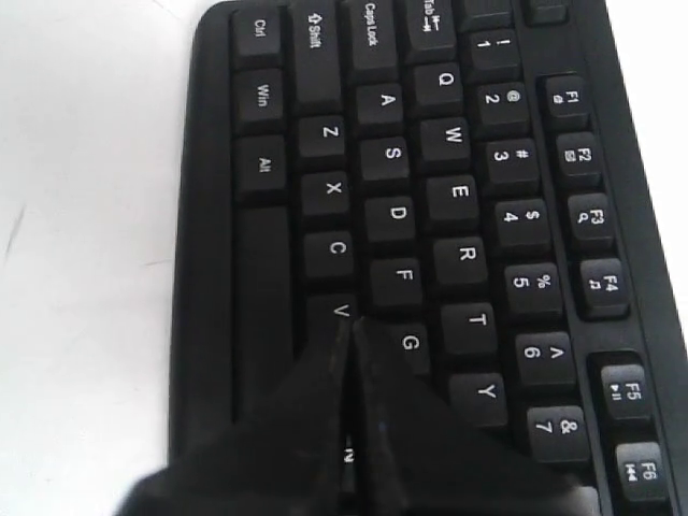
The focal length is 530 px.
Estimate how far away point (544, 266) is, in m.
0.15
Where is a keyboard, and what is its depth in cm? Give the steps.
Pixel: (421, 166)
Edges: (177, 258), (662, 258)
Span in the image = 662 − 177 = 485 px
Physical span ≈ 14.0 cm
Distance from the camera = focal length × physical span ÷ span in the image = 530 × 14.0 ÷ 485 = 15.3 cm
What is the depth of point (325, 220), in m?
0.16
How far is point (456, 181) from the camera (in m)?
0.16
